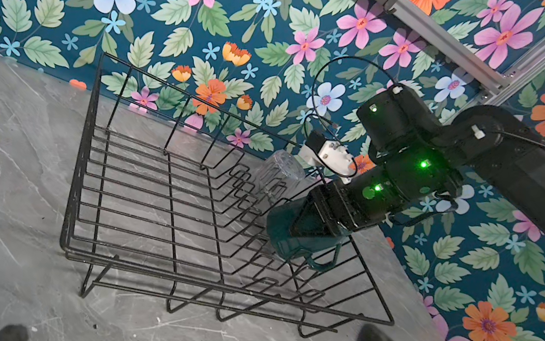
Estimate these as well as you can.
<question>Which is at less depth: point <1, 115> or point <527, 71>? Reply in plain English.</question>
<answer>I'd say point <1, 115>.</answer>
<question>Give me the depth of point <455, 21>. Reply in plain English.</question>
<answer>Close to 75.9 centimetres.</answer>
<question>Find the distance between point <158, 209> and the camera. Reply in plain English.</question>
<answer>About 49.8 centimetres from the camera.</answer>
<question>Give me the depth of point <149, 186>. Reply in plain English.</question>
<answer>About 51.5 centimetres from the camera.</answer>
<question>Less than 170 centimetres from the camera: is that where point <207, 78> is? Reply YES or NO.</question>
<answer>YES</answer>
